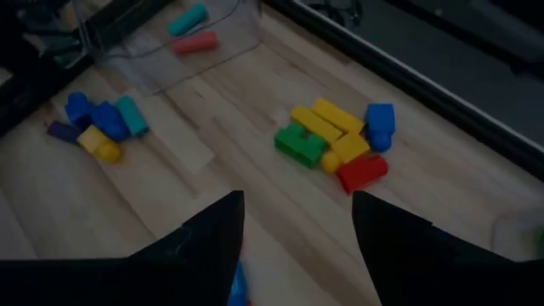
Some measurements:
In this photo, which way must the red block at [365, 169] travel vertically to reach the yellow brick at [327, 110]: up or down?

up

Would the red block at [365, 169] turn out narrow enough for fingers spreading to 6.9 cm? Return a boolean.

True

To be centred horizontally in the shot, must the red block at [365, 169] move to the right or to the left?

left

